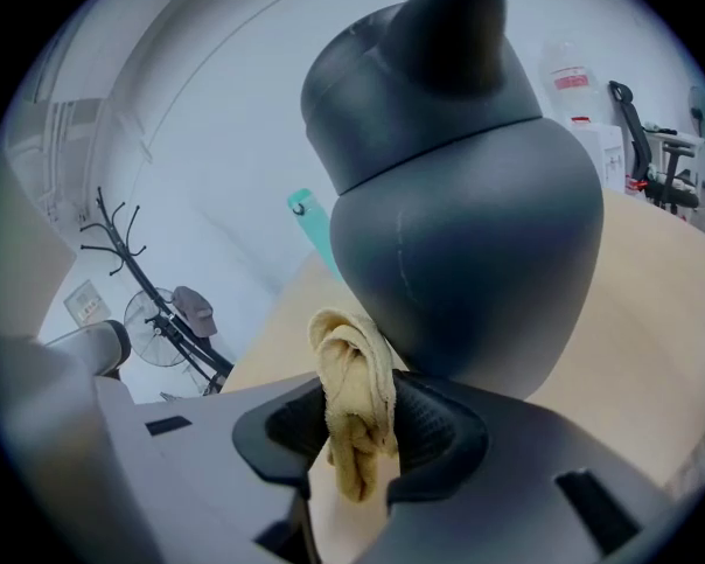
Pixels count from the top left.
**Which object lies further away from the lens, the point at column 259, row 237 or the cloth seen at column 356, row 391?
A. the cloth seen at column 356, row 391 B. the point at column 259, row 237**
B.

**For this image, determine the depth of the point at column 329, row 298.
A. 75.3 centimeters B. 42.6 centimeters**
B.

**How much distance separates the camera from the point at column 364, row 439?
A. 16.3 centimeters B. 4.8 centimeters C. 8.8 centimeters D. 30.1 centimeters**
C.

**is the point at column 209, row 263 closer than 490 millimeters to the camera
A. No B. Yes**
A.

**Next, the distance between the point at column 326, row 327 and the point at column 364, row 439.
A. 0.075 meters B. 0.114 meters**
A.

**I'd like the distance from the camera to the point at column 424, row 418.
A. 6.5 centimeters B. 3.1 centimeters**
A.

